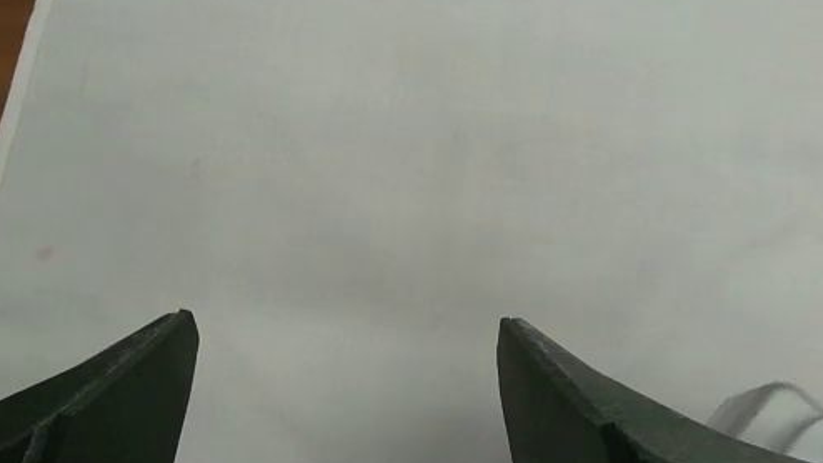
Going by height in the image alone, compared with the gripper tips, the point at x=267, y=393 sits lower.
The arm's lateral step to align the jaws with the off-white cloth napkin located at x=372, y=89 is 0.5 cm right.
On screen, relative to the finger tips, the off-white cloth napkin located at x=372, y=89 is higher.
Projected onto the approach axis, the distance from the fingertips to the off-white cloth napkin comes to 21.1 cm.
